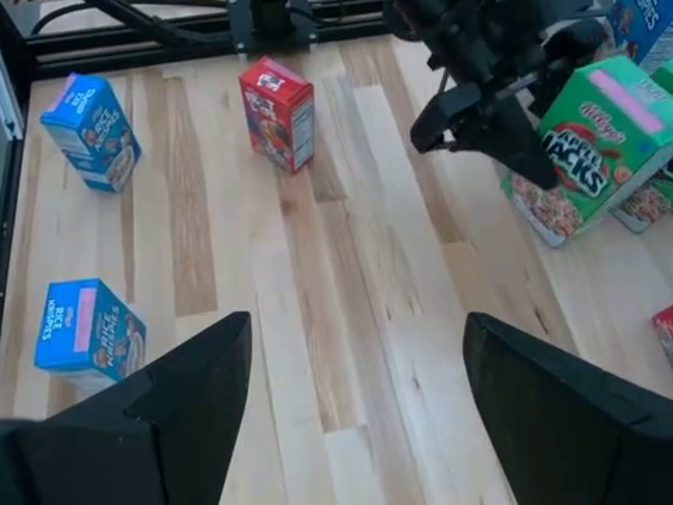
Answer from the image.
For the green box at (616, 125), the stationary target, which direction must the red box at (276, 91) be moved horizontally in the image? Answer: Right
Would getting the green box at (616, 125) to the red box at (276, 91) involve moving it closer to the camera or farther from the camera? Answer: Farther
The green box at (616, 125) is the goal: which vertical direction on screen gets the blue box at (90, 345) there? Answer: Up
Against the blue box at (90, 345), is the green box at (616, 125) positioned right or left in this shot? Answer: Right
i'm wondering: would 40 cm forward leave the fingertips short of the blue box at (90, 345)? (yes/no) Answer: No
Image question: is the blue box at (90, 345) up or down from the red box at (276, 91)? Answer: Down
